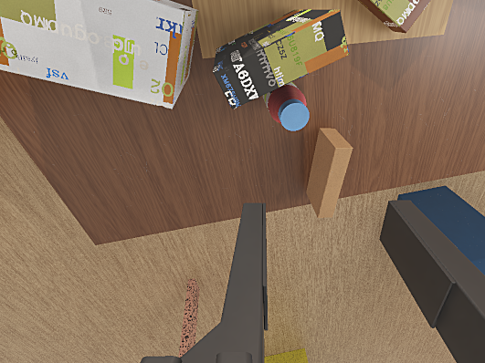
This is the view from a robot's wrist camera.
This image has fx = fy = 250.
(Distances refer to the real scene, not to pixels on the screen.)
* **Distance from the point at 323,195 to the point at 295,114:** 16.5 centimetres
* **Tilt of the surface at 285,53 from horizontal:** 0 degrees
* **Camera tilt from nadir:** 35 degrees
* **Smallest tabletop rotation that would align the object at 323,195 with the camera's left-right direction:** 88 degrees
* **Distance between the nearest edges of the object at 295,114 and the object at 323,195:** 7.2 centimetres
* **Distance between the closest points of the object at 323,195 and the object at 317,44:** 12.9 centimetres
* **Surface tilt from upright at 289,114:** 90 degrees
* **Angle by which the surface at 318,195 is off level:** 89 degrees
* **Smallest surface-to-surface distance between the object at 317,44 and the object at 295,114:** 2.2 centimetres
